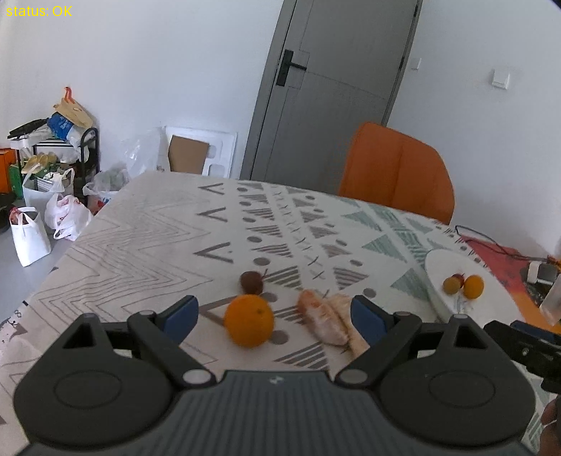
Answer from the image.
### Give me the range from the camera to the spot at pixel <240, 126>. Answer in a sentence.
The spot at pixel <240, 126> sits 1553 mm from the camera.

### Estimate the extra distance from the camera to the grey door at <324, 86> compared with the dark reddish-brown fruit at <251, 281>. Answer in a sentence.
The grey door at <324, 86> is more remote from the camera than the dark reddish-brown fruit at <251, 281> by 1231 mm.

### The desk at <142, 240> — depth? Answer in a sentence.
Looking through the camera, the desk at <142, 240> is about 277 mm away.

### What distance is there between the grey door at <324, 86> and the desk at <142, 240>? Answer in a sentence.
The actual distance between the grey door at <324, 86> and the desk at <142, 240> is close to 1563 mm.

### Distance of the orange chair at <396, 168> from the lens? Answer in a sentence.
The orange chair at <396, 168> sits 811 mm from the camera.

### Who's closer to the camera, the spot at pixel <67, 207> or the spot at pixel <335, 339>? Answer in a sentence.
Between the spot at pixel <67, 207> and the spot at pixel <335, 339>, the one that comes first in depth is the spot at pixel <335, 339>.

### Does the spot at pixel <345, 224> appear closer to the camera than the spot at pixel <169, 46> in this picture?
yes

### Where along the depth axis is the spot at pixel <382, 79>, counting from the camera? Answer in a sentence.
The spot at pixel <382, 79> sits 1488 mm from the camera.

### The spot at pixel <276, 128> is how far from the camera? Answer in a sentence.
The spot at pixel <276, 128> appears at a camera distance of 1588 mm.

